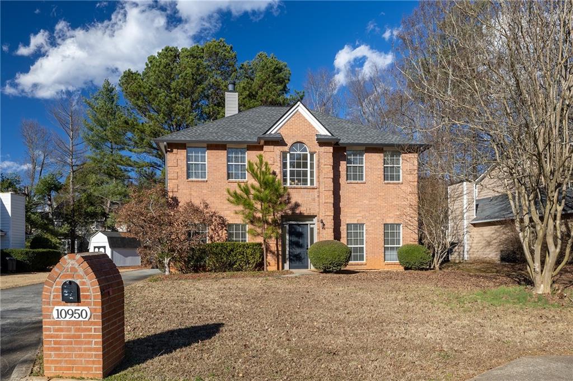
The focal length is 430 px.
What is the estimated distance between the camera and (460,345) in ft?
22.6

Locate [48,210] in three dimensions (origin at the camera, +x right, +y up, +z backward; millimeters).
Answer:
(-19115, -1621, -34875)

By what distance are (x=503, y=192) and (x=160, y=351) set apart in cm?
1016

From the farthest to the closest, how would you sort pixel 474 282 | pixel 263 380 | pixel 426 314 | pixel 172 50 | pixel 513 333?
pixel 172 50 > pixel 474 282 > pixel 426 314 > pixel 513 333 > pixel 263 380

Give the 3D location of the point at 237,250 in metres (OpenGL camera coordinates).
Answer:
(-2.01, -2.46, -17.78)

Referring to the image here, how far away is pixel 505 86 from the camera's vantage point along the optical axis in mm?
10297

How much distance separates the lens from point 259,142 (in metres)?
19.0

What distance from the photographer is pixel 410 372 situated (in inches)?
222

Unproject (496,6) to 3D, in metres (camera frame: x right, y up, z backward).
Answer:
(5.06, 4.42, -10.45)

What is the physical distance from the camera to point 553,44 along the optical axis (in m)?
9.97

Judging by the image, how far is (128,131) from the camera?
31.6m

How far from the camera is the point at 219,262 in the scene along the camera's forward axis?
17594 millimetres

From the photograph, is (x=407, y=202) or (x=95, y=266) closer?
(x=95, y=266)

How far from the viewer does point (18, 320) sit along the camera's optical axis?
9062mm

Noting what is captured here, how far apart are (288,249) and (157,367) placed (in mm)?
13662

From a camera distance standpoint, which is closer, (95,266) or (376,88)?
(95,266)

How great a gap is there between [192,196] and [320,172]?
5.68 m

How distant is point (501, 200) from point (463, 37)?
49.7 ft

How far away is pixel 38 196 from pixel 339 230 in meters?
24.9

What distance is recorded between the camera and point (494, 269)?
1905 cm

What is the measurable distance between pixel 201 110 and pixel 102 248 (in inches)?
468

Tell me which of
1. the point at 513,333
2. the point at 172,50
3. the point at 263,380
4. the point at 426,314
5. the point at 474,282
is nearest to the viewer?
the point at 263,380

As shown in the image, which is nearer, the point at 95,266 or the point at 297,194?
the point at 95,266
